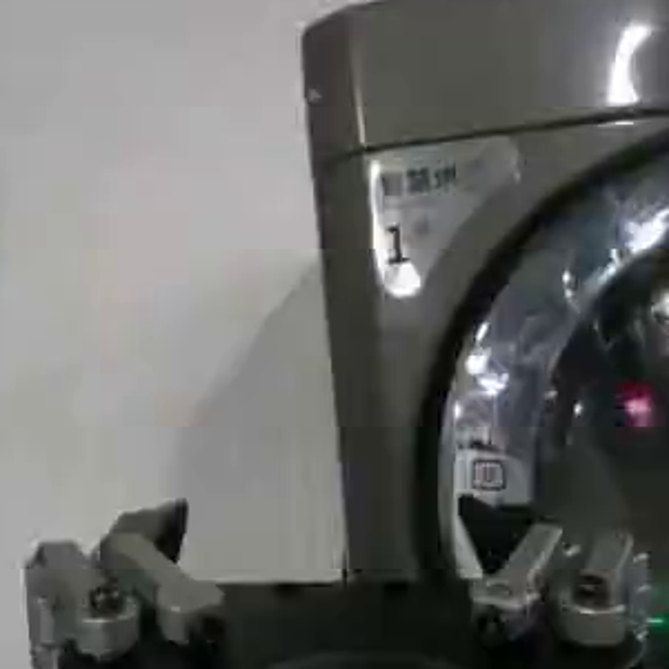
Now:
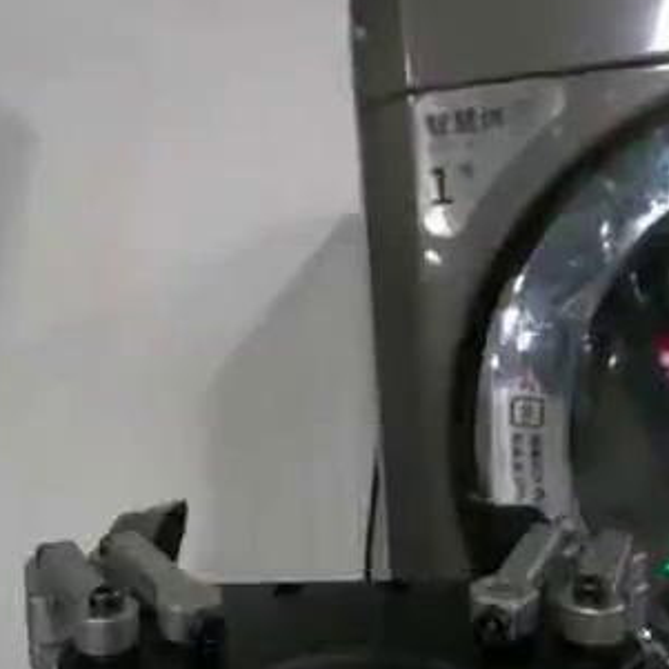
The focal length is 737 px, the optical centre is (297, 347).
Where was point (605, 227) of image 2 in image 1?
[565, 282]
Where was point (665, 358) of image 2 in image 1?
[631, 406]
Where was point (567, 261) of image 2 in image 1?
[527, 315]
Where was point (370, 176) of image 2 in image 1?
[327, 234]
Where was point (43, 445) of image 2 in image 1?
[8, 504]
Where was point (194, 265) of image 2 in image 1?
[161, 317]
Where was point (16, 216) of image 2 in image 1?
out of view
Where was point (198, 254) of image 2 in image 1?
[166, 305]
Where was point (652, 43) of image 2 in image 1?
[601, 100]
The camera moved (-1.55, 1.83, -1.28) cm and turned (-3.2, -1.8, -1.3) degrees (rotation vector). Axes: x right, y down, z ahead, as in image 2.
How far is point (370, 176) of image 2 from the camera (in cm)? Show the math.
Match in image 1: (327, 234)
Lens distortion: small
Corrected for the turn = (327, 234) rotated by (3.2, 1.8, 1.3) degrees = (354, 192)
Shift in x = 354 - 370 = -16 px
Pixels from centre = 354 - 297 = 57 px
Depth = (focal length * move right - pixels from centre * move ahead) / shift = (737 * (-1.55) - 57 * (-1.28)) / (-16) = (-1142.35 - (-72.96)) / (-16) = -1069.39 / (-16) = 66.8 cm
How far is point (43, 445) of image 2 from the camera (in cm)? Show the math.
Match in image 1: (8, 504)
Lens distortion: small
Corrected for the turn = (8, 504) rotated by (3.2, 1.8, 1.3) degrees = (34, 454)
Shift in x = 34 - 43 = -9 px, too small to triangulate
Estimated depth ~ 153.6 cm
